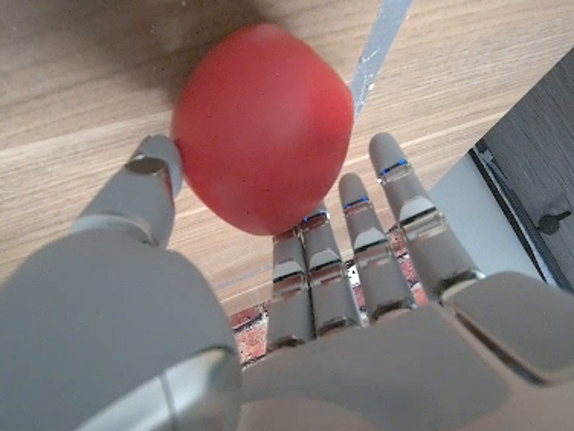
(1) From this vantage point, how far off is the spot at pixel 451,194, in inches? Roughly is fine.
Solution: Depth: 72 in.
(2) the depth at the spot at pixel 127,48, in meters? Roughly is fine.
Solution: Its depth is about 0.14 m.
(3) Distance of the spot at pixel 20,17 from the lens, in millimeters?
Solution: It's roughly 117 mm from the lens.
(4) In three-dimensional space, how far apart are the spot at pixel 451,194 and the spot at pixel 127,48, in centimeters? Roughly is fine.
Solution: Around 192 cm.
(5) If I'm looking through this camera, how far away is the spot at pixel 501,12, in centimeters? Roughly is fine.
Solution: I'd say 22 cm.
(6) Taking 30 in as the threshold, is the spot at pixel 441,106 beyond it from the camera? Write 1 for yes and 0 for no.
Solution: 0
